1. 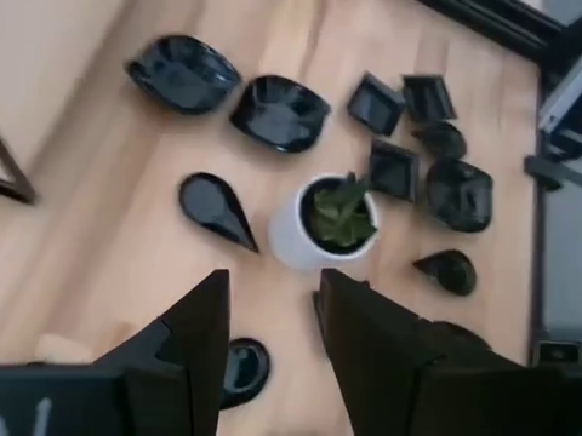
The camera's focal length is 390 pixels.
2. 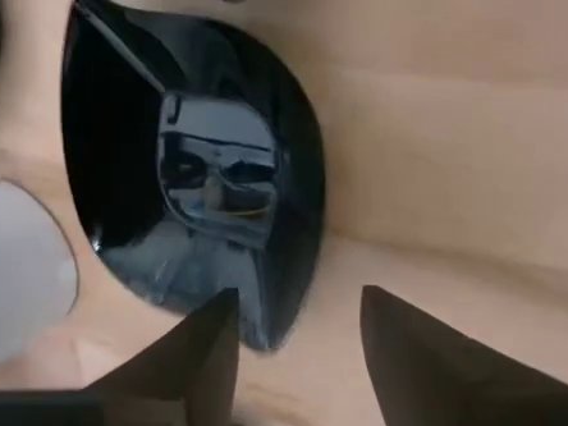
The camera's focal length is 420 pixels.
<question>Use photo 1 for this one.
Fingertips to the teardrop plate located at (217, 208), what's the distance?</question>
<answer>253 mm.</answer>
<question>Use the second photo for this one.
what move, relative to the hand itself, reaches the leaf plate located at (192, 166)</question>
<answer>31 mm left, then 32 mm up, then 22 mm forward.</answer>
